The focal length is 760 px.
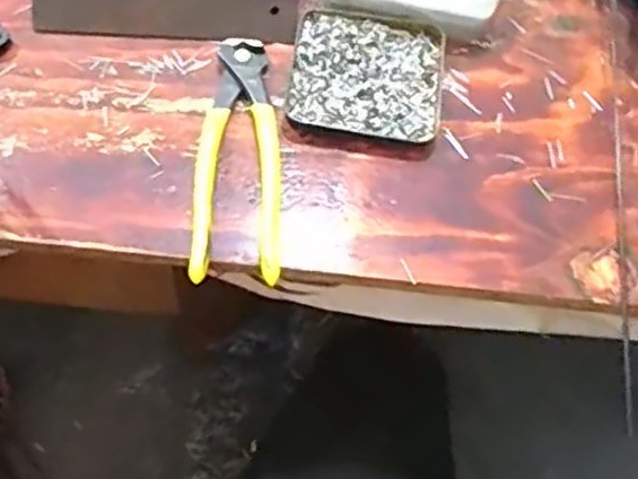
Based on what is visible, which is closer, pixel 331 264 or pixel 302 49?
pixel 331 264

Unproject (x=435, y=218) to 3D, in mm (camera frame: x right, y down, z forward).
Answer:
(69, -13, 456)

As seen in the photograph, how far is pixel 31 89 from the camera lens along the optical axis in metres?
0.472

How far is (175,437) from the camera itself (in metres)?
1.108

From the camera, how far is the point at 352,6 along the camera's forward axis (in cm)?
50.4

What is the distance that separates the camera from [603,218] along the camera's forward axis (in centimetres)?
45.7

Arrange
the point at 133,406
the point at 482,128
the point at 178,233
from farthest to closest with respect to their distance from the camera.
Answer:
1. the point at 133,406
2. the point at 482,128
3. the point at 178,233

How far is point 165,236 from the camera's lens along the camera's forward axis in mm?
435

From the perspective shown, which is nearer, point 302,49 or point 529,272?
point 529,272

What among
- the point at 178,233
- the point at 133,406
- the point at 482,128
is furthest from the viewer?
the point at 133,406

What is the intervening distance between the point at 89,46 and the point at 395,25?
0.205m

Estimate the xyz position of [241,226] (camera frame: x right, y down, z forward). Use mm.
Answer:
(-46, -8, 442)

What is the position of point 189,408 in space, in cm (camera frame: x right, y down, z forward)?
(-19.1, 24.7, 111.9)

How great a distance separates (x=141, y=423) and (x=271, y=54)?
2.500 ft

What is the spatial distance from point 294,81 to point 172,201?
11.1 cm

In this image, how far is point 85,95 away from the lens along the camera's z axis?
474 mm

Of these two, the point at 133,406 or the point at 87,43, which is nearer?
the point at 87,43

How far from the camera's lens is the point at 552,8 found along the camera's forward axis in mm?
532

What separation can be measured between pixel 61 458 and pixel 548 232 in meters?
0.865

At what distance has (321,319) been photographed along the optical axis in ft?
3.715

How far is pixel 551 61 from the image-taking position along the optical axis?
50.9 centimetres

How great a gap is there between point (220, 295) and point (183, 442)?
218mm

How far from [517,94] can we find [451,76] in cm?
4.4
